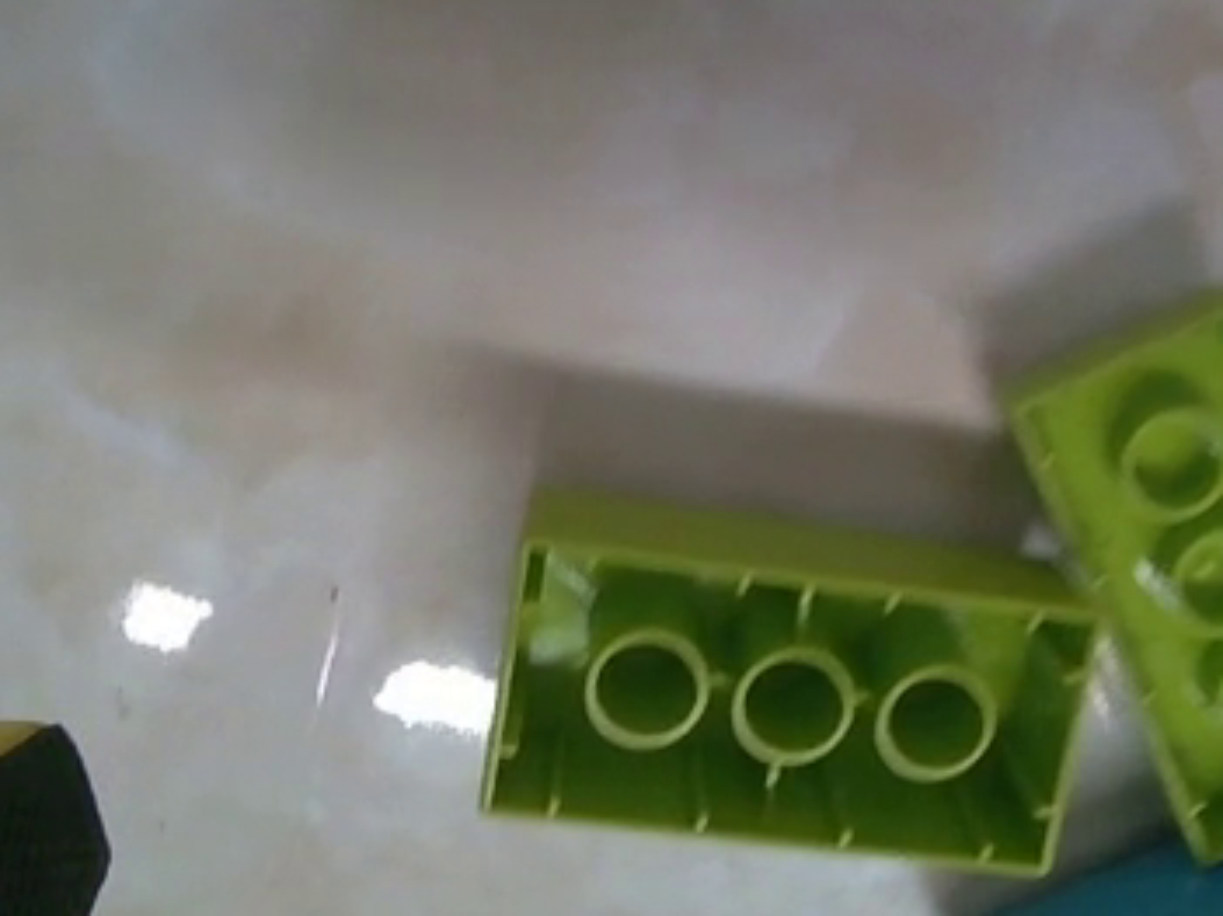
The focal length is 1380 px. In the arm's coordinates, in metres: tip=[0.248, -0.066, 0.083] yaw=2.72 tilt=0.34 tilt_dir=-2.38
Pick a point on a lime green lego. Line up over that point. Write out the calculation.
Lime green lego: pixel (716, 673)
Going straight down, the gripper lands at: (690, 541)
Gap right in the image ≈ 0.003 m
Gap up in the image ≈ -0.015 m
Image right, in the arm's axes = (cos(yaw), sin(yaw)) = (cos(2.72), sin(2.72)) = (-0.912, 0.409)
Image up, in the arm's axes = (-sin(yaw), cos(yaw)) = (-0.409, -0.912)
Move = gap right · image right + gap up · image up = 0.003 · (-0.912, 0.409) + (-0.015) · (-0.409, -0.912) = (0.003, 0.015) m
Goal = tip + move = (0.248, -0.066) + (0.003, 0.015) = (0.251, -0.051) m
Distance to move = √(0.003² + 0.015²) = 0.015 m
Already lined up (within 0.02 m)? 0.015 < 0.02, so yes
